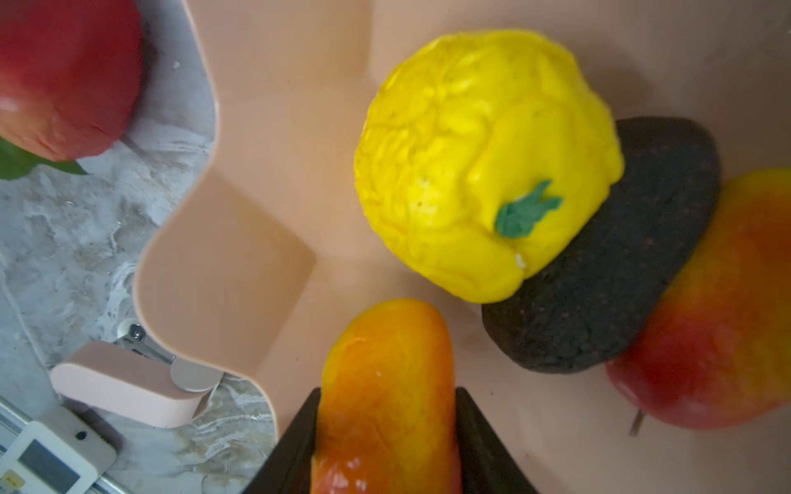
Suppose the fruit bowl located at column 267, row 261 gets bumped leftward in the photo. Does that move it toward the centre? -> No
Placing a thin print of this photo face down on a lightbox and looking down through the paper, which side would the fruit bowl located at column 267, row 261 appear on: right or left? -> Right
